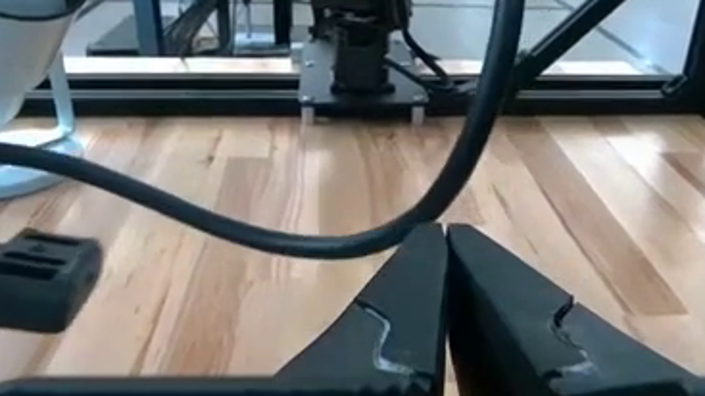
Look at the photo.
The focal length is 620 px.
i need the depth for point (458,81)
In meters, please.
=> Approximately 0.637m.
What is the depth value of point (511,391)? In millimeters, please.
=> Approximately 68mm.
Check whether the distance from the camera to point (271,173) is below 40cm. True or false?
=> False.
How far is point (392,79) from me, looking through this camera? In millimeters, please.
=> Approximately 630mm.
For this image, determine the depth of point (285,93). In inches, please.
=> Approximately 24.8in.
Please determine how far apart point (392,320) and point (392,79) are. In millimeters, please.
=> Approximately 576mm.
